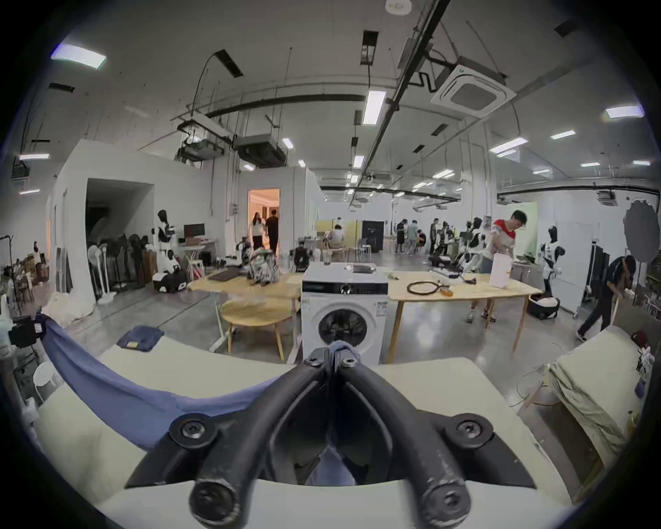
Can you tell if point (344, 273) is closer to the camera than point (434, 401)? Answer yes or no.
No.
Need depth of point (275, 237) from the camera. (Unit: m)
6.28 metres.
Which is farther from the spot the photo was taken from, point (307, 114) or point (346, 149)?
Point (346, 149).
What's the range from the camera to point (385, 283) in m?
1.26 metres.
